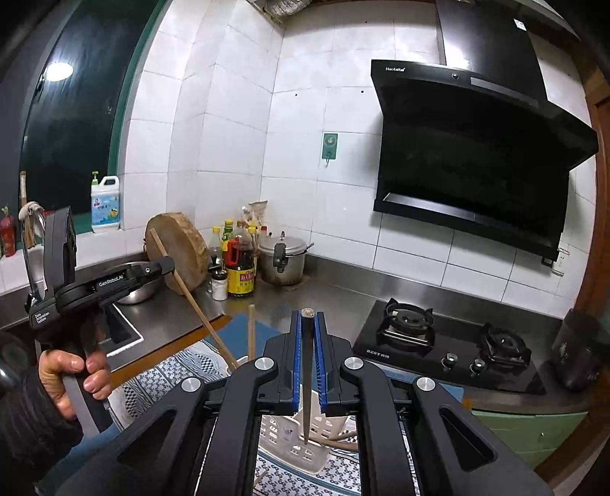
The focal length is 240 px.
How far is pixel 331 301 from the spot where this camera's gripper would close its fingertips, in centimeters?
84.7

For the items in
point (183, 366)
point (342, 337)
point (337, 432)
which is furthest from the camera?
point (342, 337)

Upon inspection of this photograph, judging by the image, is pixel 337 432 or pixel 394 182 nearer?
pixel 337 432

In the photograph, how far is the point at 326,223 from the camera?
110.5cm

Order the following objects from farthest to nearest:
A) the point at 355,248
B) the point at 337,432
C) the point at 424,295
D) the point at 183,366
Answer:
the point at 355,248 → the point at 424,295 → the point at 183,366 → the point at 337,432

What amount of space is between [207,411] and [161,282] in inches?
39.44

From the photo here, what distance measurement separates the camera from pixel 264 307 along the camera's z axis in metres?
0.851

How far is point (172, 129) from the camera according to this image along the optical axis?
2.846ft

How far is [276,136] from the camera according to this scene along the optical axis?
43.94 inches

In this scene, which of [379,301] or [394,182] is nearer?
[394,182]

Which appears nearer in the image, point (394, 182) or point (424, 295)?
point (394, 182)

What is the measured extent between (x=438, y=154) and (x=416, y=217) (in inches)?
10.93

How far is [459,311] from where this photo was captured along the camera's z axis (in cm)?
86.2

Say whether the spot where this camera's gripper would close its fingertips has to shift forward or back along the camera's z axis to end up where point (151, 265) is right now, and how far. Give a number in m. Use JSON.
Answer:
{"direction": "forward", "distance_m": 0.086}

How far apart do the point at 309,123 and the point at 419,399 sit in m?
1.200

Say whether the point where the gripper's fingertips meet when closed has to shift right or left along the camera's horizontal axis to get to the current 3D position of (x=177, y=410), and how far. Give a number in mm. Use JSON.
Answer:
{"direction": "left", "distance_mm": 38}

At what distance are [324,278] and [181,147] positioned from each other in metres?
0.923

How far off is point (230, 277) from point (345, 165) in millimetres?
697

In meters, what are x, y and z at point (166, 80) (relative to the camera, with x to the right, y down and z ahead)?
(-0.652, -0.848, 0.719)

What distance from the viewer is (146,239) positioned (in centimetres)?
86.8

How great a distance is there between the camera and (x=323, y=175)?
41.58 inches

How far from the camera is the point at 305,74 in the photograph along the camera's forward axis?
0.955 m

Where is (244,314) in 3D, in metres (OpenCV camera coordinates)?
(-0.188, 0.172, 0.719)

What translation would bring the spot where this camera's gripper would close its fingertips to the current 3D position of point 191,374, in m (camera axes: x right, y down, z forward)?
(-0.261, 0.227, 0.320)

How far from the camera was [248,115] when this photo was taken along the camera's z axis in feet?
3.174

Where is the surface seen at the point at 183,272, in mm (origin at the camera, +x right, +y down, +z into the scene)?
(-443, 48, 785)

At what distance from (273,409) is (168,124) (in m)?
1.222
